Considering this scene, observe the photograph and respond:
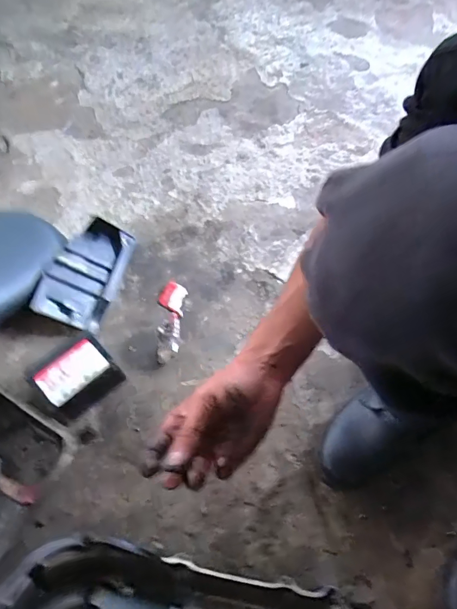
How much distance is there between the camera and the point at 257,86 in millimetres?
1052

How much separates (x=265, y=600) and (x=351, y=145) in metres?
0.86

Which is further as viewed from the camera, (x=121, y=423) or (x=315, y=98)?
(x=315, y=98)

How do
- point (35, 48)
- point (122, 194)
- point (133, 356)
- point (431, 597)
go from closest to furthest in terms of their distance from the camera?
point (431, 597) → point (133, 356) → point (122, 194) → point (35, 48)

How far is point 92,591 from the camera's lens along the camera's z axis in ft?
1.47

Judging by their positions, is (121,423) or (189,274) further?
(189,274)

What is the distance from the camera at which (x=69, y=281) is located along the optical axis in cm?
70.9

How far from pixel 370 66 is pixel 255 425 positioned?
1052 mm

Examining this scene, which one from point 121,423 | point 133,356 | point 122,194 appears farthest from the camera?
point 122,194

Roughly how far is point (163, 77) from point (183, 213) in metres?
0.52

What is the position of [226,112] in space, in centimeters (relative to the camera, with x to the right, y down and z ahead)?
(-0.4, -46.4, 100.2)

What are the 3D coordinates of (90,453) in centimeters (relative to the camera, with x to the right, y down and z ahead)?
(-20.2, 21.9, 58.1)

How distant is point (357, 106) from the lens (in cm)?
96.9

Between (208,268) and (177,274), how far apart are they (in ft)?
0.19

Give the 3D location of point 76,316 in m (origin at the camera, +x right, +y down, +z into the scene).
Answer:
(-0.252, 0.022, 0.677)

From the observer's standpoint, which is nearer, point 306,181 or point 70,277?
point 70,277

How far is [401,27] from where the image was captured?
3.729ft

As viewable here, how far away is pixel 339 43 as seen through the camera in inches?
44.63

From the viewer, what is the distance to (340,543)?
0.48m

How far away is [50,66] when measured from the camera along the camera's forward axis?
1.16 meters

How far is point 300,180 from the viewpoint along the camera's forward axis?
2.792 feet

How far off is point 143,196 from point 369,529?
72.7 centimetres

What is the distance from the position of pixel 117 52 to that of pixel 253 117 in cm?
48.3
